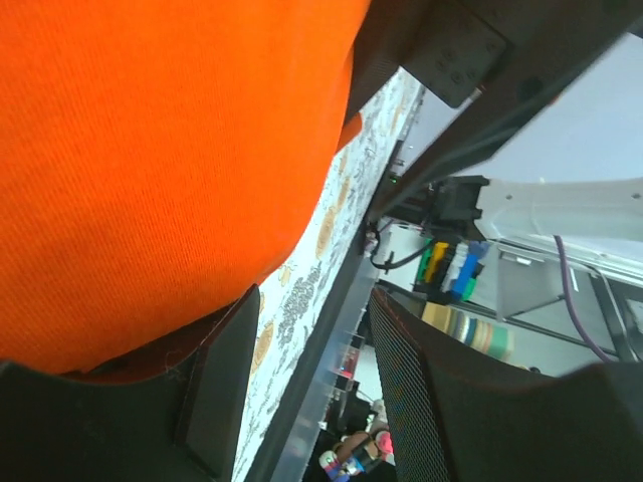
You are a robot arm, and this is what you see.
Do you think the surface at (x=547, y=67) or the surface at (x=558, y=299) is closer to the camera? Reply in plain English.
Comparing the surface at (x=547, y=67) and the surface at (x=558, y=299), the smaller distance from the camera belongs to the surface at (x=547, y=67).
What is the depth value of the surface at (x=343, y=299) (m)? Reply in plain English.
The depth of the surface at (x=343, y=299) is 0.516 m.
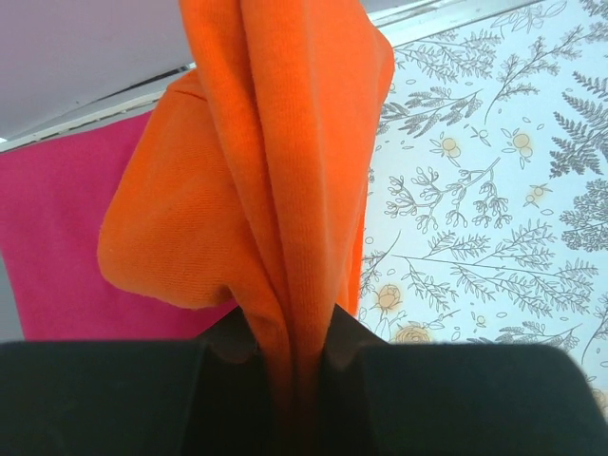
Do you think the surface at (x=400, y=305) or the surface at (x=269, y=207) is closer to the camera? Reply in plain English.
Comparing the surface at (x=400, y=305) and the surface at (x=269, y=207), the smaller distance from the camera belongs to the surface at (x=269, y=207).
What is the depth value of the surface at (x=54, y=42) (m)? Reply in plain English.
The depth of the surface at (x=54, y=42) is 0.237 m.
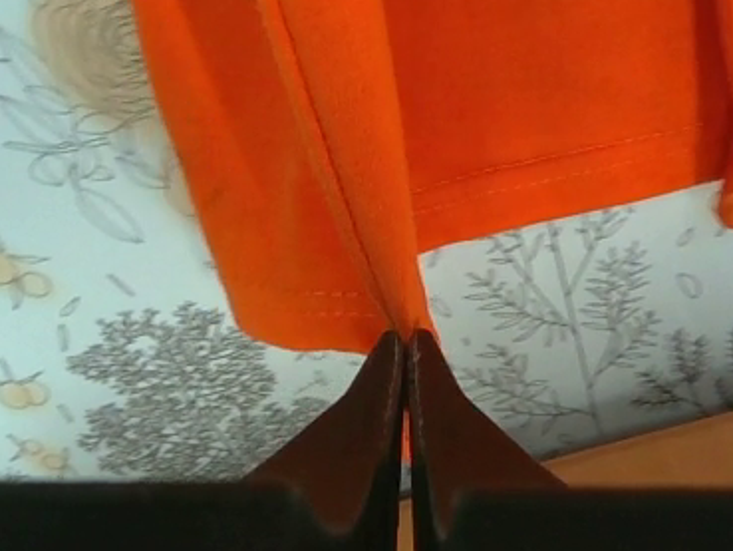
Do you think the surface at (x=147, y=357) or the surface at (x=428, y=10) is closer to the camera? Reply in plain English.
Comparing the surface at (x=147, y=357) and the surface at (x=428, y=10), the smaller distance from the camera belongs to the surface at (x=428, y=10).
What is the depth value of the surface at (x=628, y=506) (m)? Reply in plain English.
The depth of the surface at (x=628, y=506) is 0.033 m.
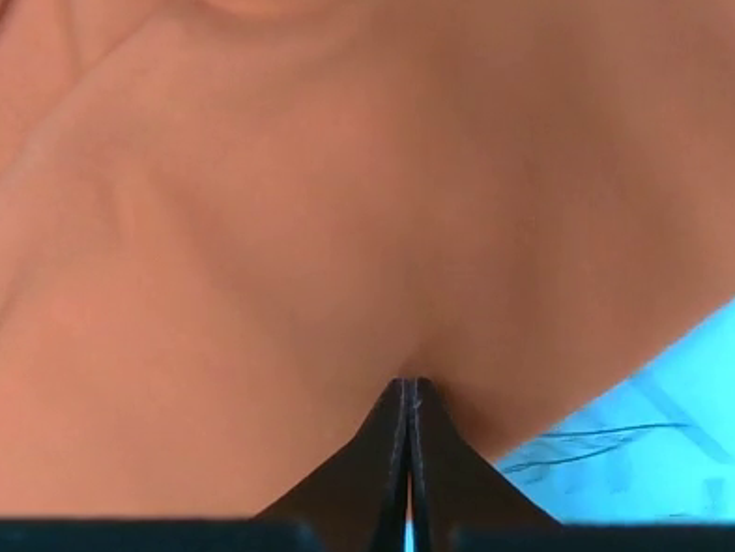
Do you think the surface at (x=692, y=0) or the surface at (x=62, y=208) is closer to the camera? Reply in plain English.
Comparing the surface at (x=692, y=0) and the surface at (x=62, y=208), the smaller distance from the camera belongs to the surface at (x=692, y=0).
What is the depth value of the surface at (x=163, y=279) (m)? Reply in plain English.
The depth of the surface at (x=163, y=279) is 0.153 m.
